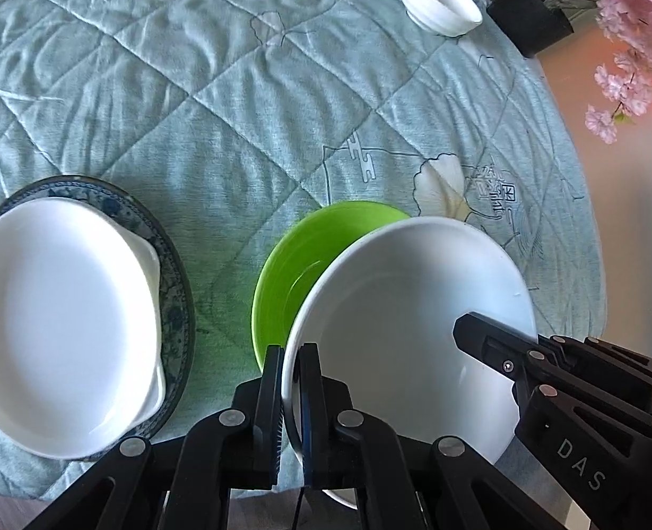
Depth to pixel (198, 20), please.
205 millimeters
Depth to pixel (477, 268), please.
130 millimeters
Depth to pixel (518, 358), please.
114 millimeters
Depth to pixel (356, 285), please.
133 millimeters
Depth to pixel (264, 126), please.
214 millimeters
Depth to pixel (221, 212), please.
197 millimeters
